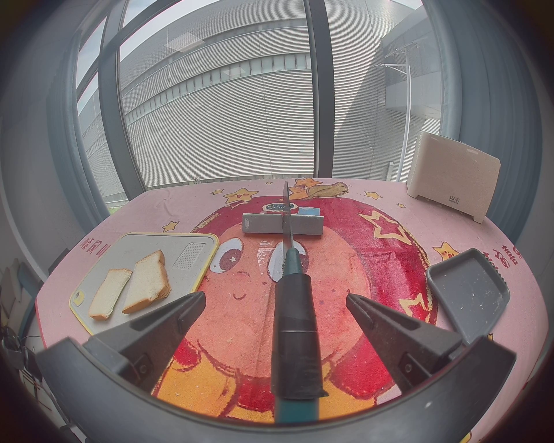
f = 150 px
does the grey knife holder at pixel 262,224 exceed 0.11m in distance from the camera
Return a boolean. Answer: True
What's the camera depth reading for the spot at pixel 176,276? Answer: 0.16m
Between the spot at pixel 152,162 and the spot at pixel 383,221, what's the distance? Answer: 1.38m
